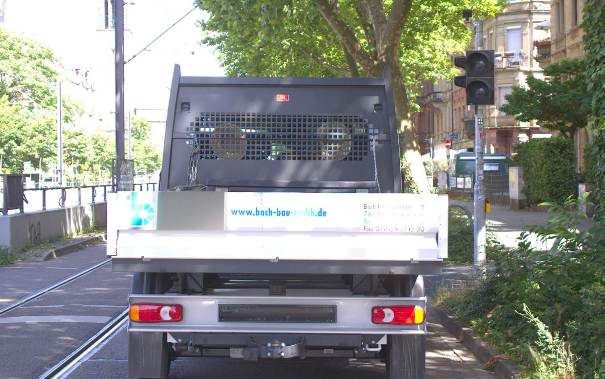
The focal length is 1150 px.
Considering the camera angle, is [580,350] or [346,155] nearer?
[580,350]

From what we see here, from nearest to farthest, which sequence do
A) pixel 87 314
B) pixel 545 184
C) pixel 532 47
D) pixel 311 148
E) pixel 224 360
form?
pixel 224 360, pixel 311 148, pixel 87 314, pixel 545 184, pixel 532 47

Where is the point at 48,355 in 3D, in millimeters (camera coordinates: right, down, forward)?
(-2125, 1375, 9578)

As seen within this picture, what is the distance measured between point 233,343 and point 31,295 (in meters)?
7.70

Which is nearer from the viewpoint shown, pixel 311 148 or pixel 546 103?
pixel 311 148

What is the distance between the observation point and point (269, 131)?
924 centimetres

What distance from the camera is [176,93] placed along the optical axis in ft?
30.0

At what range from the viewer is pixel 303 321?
23.7ft

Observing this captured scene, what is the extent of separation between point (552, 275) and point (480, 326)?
0.90 metres

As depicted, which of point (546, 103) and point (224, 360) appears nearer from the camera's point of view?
point (224, 360)

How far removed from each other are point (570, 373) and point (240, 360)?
2.24m

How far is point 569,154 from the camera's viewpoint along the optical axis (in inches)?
1487

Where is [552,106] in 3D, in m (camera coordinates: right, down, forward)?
(8.84, -2.91, 40.57)

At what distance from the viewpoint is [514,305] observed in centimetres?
983

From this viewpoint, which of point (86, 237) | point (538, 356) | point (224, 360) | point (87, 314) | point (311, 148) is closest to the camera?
point (224, 360)

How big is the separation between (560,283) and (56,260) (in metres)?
12.3

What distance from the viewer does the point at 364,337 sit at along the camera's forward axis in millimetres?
7270

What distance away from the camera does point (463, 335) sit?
10.8m

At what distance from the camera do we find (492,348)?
9.49 metres

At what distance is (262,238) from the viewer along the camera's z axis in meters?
6.81

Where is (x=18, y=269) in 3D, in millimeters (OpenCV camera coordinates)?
(-4441, 1248, 17926)

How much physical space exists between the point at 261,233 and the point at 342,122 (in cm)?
266

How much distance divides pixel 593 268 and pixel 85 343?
446cm
